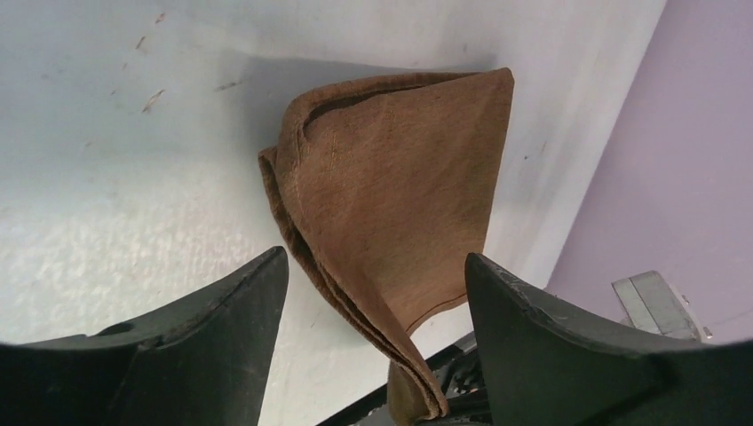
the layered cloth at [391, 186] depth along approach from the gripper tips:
3.9in.
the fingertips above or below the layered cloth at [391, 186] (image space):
Below.
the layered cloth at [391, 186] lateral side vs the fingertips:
Right.
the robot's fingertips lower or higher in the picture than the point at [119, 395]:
Higher.
